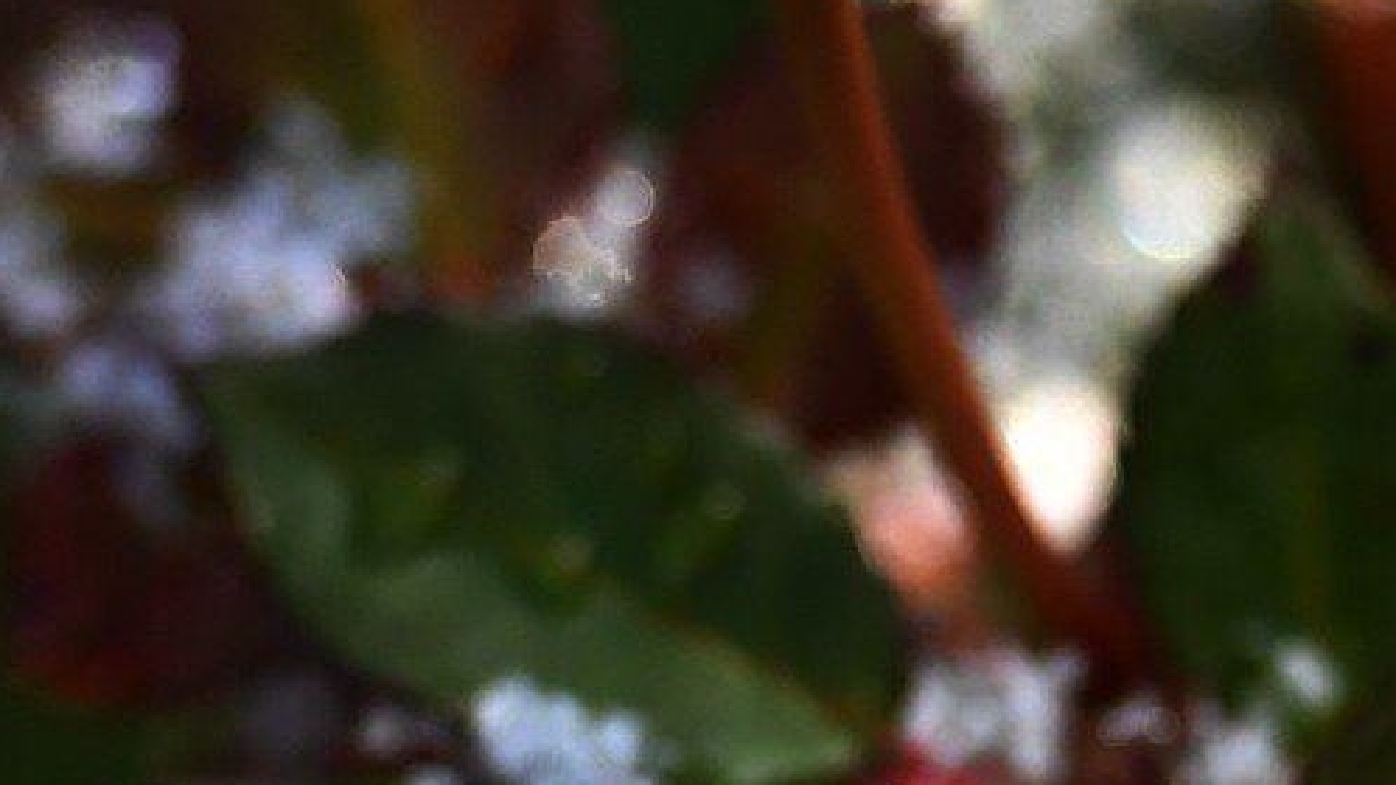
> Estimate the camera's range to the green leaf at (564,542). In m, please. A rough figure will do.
0.16
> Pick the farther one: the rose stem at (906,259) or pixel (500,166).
pixel (500,166)
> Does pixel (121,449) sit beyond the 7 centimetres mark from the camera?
yep
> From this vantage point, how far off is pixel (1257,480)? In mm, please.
163
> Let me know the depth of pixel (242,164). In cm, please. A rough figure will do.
18
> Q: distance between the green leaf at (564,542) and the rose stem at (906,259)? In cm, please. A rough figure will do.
2
